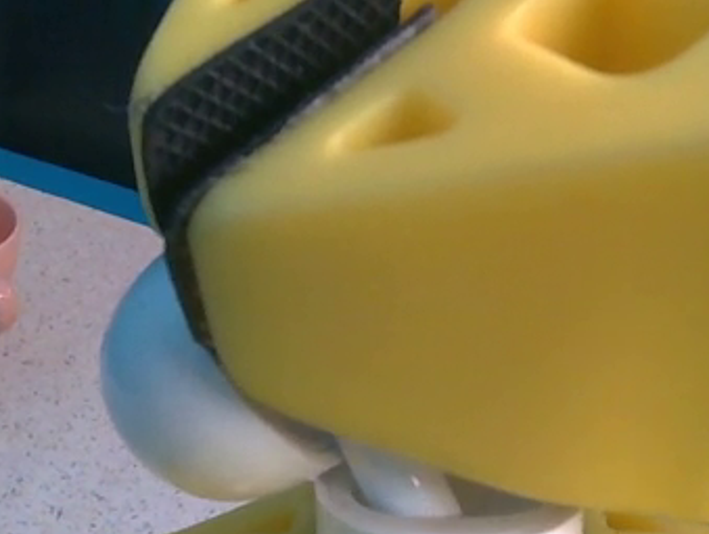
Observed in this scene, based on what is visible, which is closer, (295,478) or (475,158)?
(475,158)

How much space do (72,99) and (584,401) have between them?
2.685ft

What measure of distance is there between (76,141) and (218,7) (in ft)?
2.658

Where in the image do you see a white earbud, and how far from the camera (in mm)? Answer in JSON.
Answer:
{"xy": [394, 482], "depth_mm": 59}

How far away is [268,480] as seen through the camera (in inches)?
2.49

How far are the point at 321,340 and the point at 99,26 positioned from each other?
77.4cm

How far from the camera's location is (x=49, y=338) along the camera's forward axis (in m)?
0.596

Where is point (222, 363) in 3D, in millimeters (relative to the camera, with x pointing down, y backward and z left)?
(6, -54, 8)

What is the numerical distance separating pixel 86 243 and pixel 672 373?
70.7 cm

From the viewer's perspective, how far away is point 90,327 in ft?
2.024

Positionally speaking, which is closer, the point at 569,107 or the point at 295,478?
the point at 569,107

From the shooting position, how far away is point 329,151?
0.046 meters

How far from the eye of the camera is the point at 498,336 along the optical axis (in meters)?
0.045

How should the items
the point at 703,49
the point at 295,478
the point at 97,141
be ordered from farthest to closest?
the point at 97,141, the point at 295,478, the point at 703,49

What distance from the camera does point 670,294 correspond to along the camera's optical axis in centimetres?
4.0

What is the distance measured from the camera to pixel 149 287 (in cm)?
6.4

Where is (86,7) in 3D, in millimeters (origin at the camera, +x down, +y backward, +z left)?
(-235, -748, 240)

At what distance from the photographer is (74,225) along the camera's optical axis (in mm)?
730
